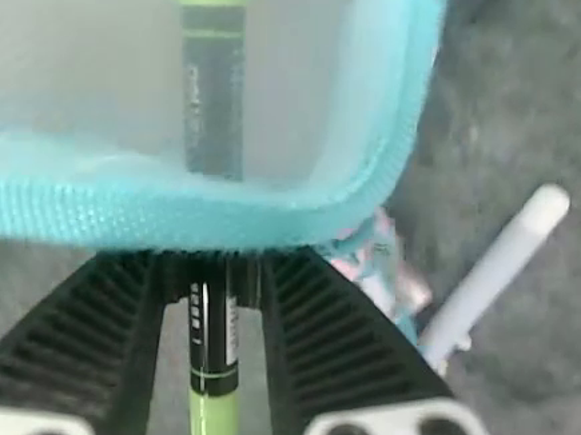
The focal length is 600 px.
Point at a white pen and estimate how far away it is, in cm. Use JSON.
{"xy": [493, 272], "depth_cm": 21.4}
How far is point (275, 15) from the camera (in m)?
0.161
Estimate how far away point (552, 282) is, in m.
0.216
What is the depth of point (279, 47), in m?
0.164
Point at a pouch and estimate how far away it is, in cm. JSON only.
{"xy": [19, 12], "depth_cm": 16.2}
